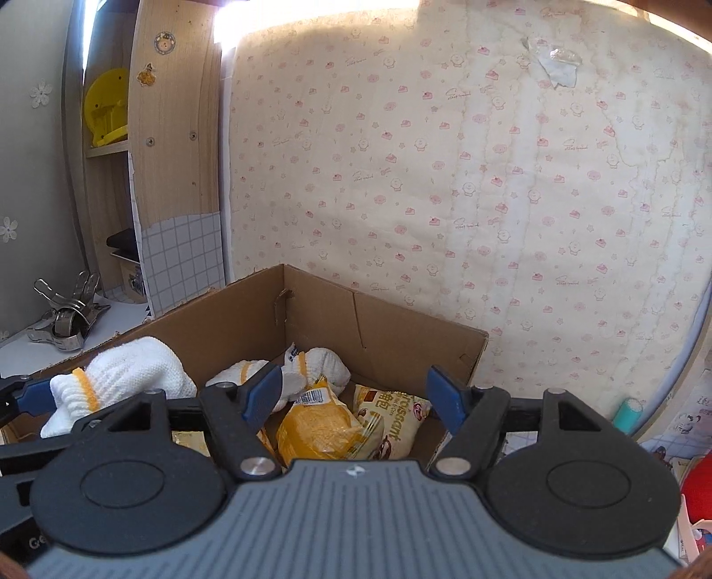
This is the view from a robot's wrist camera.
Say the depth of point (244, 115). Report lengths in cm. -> 35.8 cm
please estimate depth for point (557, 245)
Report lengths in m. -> 0.257 m
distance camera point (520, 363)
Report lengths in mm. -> 320 mm
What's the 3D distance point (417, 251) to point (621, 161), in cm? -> 22.0 cm
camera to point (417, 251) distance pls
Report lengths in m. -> 0.326 m
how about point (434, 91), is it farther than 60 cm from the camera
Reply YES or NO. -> NO
